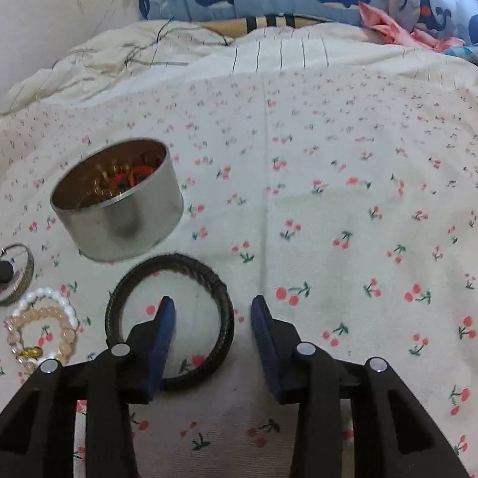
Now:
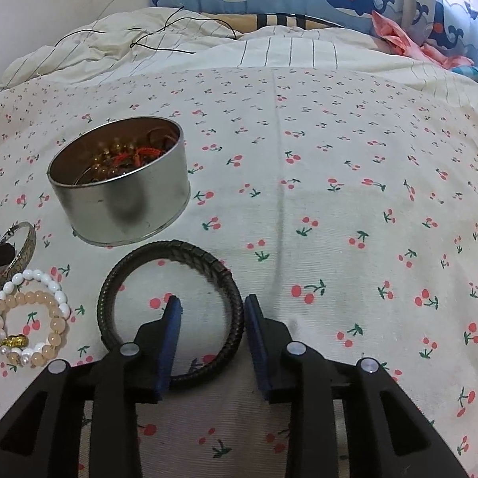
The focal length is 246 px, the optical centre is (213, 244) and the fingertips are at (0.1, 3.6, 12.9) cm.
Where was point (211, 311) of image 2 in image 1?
[203, 316]
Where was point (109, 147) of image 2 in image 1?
[107, 169]
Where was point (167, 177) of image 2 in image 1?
[159, 194]
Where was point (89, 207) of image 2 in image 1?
[91, 228]
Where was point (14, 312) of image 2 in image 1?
[29, 327]
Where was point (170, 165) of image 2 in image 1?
[160, 183]
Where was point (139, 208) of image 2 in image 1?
[135, 226]
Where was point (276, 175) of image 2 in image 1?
[263, 183]
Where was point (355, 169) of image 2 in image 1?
[341, 169]
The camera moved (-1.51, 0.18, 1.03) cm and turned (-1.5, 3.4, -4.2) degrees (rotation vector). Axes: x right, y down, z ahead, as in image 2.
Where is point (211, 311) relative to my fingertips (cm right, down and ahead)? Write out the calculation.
In image 1: (203, 316)
Lens distortion: small
With the camera's turn undone = (203, 316) rotated by (1.5, -3.4, 4.2) degrees = (183, 308)
Shift in x = 183 - 211 = -28 px
Pixels from centre = 183 - 213 = -30 px
Depth = (focal length · move right - pixels from centre · move ahead) / shift = (246 · (-1.51) - (-30) · 1.03) / (-28) = (-371.46 - (-30.9)) / (-28) = -340.56 / (-28) = 12.2 cm
Right of the camera = (x - centre x) · depth / focal length = (211 - 213) · 12.2 / 246 = -0.1 cm
Down from the camera = (y - centre y) · depth / focal length = (311 - 244) · 12.2 / 246 = 3.3 cm
Offset = (right, down, depth) - fingertips = (-0.1, 3.3, 12.2) - (0.1, 3.6, 12.9) = (-0.2, -0.3, -0.7) cm
Between the fingers? yes
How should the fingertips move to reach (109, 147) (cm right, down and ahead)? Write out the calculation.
In image 1: (107, 169)
Lens distortion: too large to triangulate
Estimated depth ≈ 18.6 cm
Right of the camera ≈ -8.9 cm
Down from the camera ≈ -8.4 cm
Offset = (right, down, depth) - fingertips = (-8.9, -8.4, 18.6) - (0.1, 3.6, 12.9) = (-9.0, -12.0, 5.7) cm
Between the fingers? no
